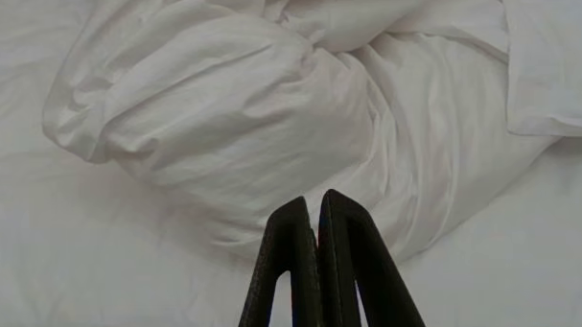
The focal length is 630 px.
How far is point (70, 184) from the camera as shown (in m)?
0.522

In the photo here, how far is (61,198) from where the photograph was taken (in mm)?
510

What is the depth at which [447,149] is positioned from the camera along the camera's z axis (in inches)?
17.74

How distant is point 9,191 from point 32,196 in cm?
2.3

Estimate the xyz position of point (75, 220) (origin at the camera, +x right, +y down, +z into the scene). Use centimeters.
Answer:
(-17.3, 4.5, 49.2)

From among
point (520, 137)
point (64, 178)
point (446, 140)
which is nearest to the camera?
point (446, 140)

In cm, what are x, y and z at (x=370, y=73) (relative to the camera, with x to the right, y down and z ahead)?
(5.6, -6.3, 47.0)

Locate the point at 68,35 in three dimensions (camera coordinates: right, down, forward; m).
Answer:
(-0.262, -0.148, 0.749)

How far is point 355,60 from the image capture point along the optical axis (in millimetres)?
455

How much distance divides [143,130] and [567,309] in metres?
0.308

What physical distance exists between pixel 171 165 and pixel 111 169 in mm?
184

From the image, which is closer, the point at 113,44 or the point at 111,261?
the point at 113,44

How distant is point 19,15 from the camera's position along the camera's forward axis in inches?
31.37

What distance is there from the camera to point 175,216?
488mm

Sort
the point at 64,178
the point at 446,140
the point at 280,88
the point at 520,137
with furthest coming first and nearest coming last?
1. the point at 64,178
2. the point at 520,137
3. the point at 446,140
4. the point at 280,88

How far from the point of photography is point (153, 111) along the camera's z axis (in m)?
0.360

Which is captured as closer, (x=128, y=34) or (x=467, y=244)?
(x=128, y=34)

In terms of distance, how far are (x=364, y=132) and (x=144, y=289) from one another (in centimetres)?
19.4

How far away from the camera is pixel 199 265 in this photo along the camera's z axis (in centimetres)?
45.9

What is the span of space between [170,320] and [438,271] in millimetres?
197

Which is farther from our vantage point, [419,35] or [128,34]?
[419,35]

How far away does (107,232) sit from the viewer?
0.481 m

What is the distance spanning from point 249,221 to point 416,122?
0.143 m
